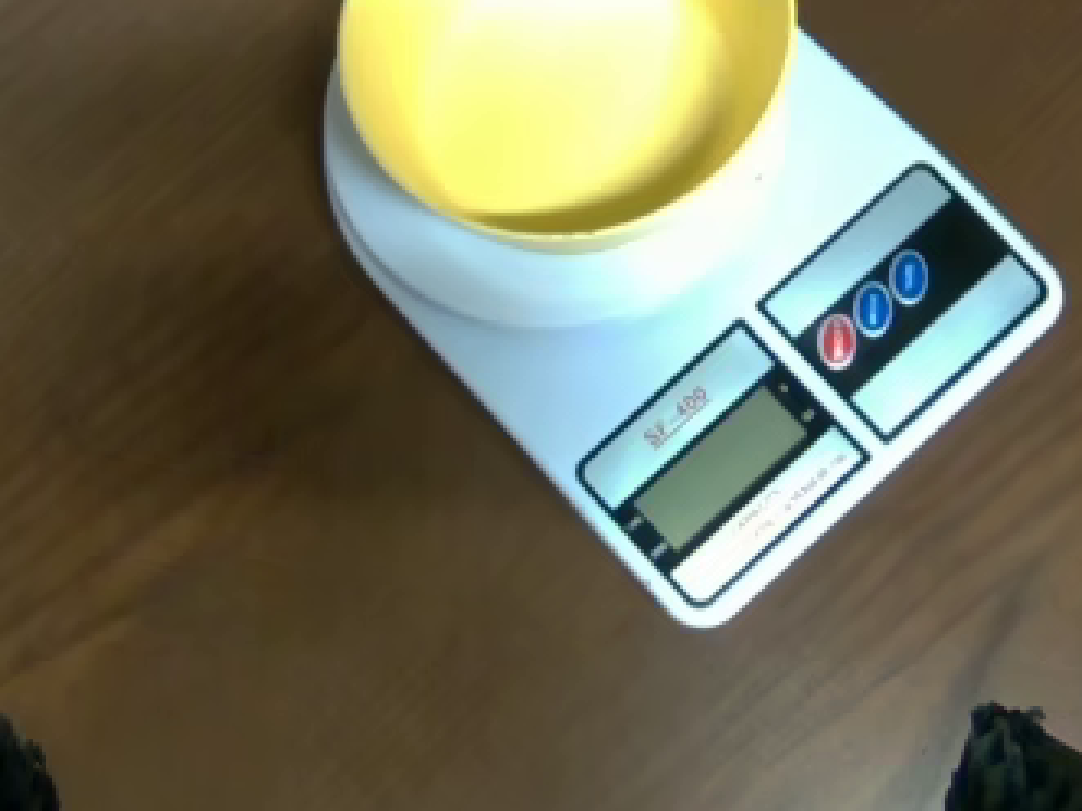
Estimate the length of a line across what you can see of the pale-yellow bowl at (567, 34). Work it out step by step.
True size ≈ 11.8 cm
Edge pixels: (341, 37), (792, 37)
Size in the image = 792 - 341 = 451 px
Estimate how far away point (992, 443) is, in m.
0.319
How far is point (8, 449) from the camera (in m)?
0.366
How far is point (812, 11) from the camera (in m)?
0.356
